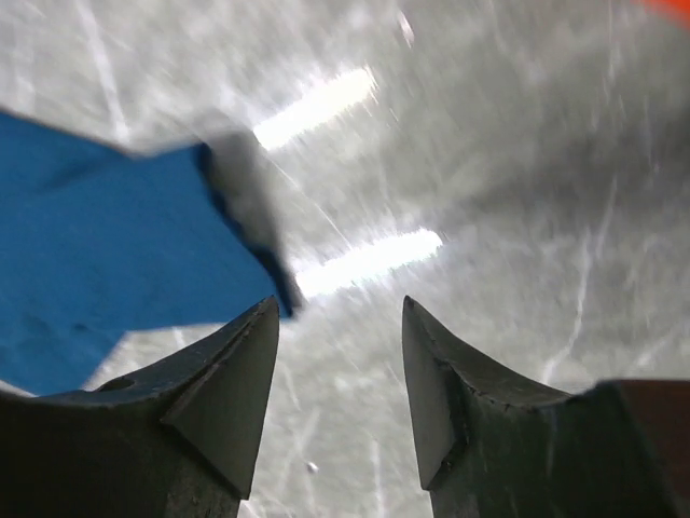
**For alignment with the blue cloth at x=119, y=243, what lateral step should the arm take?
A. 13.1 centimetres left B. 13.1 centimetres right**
A

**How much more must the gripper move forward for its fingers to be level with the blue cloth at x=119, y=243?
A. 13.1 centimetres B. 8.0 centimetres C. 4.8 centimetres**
B

